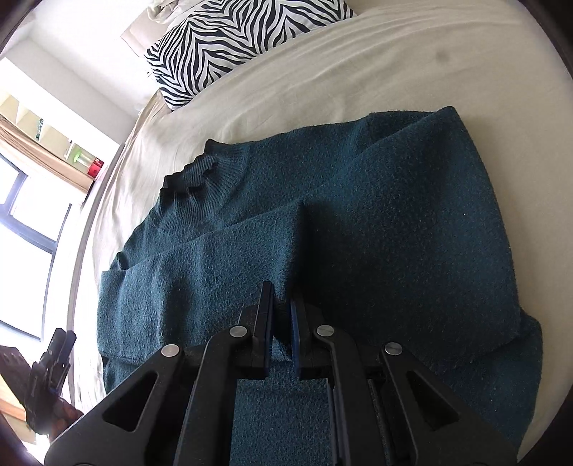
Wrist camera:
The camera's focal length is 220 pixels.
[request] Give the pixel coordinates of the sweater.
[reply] 393,222
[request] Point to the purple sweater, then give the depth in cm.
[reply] This image doesn't seem to have a purple sweater in it.
